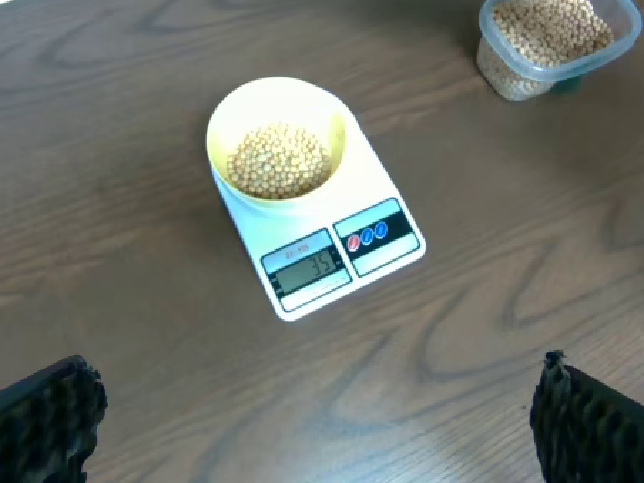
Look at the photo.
In the gripper's forward direction, the gap from the tips to the scale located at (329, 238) measures 305mm.
In the gripper's forward direction, the gap from the tips to the yellow bowl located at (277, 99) measures 353mm.
The left/right gap between the gripper fingers and the scale measures 7mm to the right.
To reach the yellow bowl, the hand has to go left.
